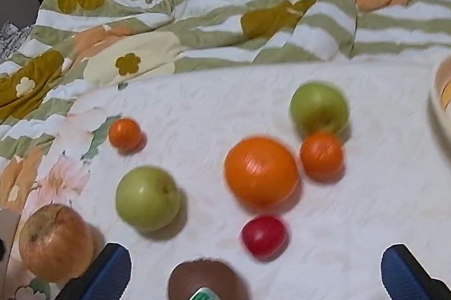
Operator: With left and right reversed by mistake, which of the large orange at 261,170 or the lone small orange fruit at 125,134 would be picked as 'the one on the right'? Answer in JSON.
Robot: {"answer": "the lone small orange fruit"}
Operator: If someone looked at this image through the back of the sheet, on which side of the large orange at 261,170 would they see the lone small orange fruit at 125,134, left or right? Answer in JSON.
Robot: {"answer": "right"}
